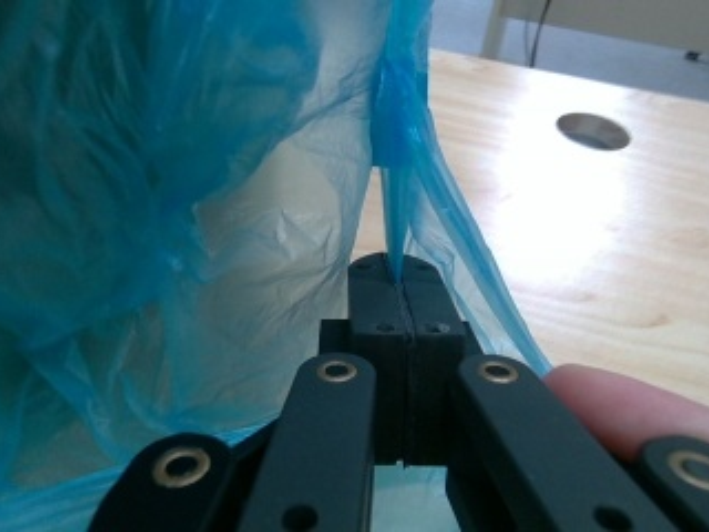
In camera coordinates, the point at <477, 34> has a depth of 214 cm.
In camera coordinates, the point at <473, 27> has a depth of 219 cm.
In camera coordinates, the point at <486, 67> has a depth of 40 cm.
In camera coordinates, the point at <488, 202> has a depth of 28 cm.
